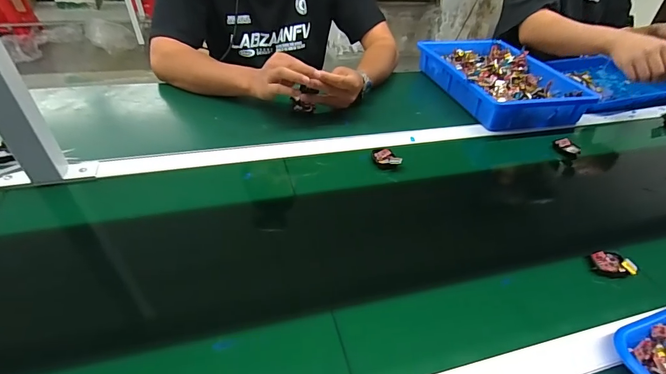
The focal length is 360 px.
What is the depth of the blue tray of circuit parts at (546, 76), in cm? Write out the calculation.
Edge pixels: (419, 42), (573, 124)
Real size ≈ 40.5 cm
Apparent size = √((573 − 419)² + (124 − 42)²) = 174 px
Distance = focal length × real size ÷ apparent size = 360 × 40.5 ÷ 174 = 83.8 cm
